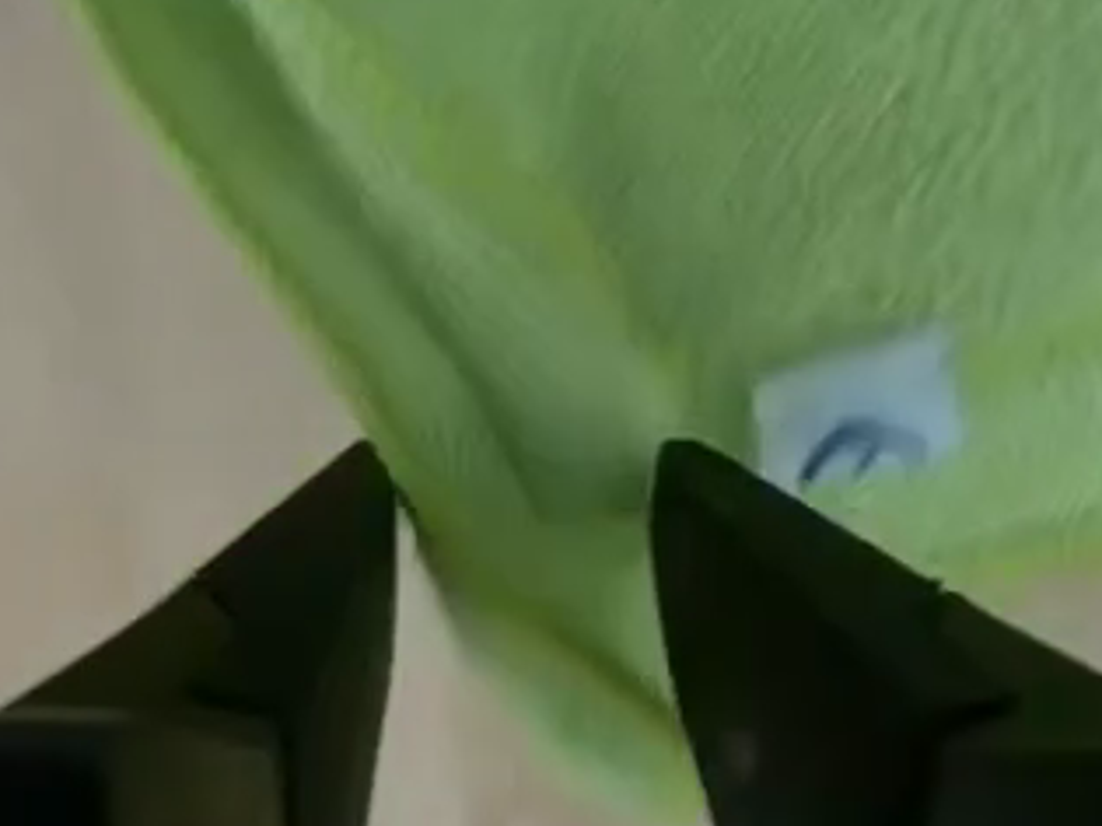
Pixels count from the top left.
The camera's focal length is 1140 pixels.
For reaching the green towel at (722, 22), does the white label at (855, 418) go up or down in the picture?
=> up
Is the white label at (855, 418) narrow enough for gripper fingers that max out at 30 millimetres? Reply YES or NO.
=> YES
